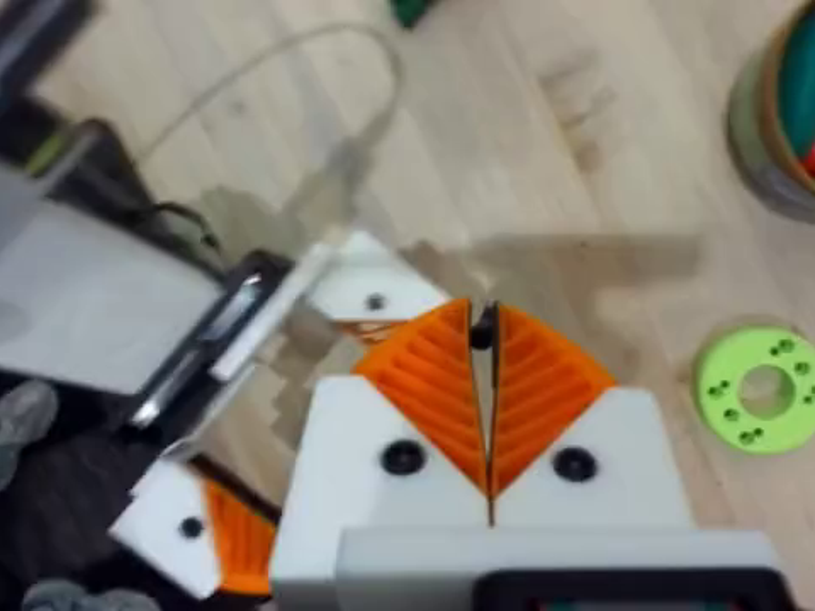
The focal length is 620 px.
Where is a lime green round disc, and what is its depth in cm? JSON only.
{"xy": [775, 431], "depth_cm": 42.6}
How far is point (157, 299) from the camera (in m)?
0.237
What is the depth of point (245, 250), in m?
0.454
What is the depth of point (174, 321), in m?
0.248
